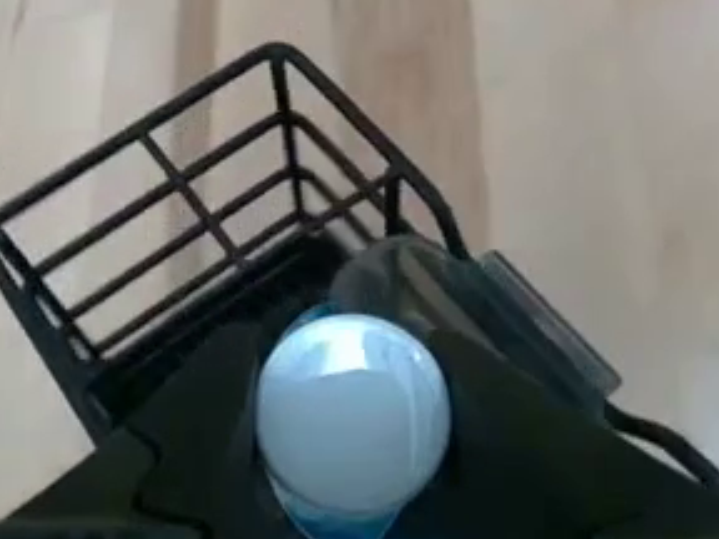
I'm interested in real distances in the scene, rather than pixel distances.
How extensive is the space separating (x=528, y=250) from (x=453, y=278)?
84 millimetres

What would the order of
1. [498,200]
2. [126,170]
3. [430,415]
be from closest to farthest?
1. [430,415]
2. [498,200]
3. [126,170]

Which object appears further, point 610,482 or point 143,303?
point 143,303

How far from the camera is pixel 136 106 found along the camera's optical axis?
28.2cm

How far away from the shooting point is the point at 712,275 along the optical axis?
9.02 inches

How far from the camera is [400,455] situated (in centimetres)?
9.0

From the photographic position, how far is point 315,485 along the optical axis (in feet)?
0.293

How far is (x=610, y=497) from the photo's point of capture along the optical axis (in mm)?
66

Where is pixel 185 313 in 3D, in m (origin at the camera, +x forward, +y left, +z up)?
(0.231, 0.050, -0.013)

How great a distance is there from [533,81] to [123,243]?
142 mm

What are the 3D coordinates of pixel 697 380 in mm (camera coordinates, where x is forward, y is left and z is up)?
(222, -86, -28)

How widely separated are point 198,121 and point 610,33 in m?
0.136

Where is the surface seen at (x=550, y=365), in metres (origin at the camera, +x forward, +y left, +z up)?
(0.164, -0.036, -0.018)

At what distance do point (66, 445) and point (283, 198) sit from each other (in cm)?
10.3

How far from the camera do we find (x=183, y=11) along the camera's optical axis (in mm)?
292

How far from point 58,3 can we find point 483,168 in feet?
0.595

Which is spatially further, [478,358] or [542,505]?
[478,358]

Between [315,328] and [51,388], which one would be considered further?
[51,388]

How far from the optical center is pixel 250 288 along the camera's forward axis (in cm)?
23.1

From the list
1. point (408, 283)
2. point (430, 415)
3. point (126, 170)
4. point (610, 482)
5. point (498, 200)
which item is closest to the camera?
point (610, 482)

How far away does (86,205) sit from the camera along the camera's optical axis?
0.894ft

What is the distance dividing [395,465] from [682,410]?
0.153 m

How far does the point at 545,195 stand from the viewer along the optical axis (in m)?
0.244
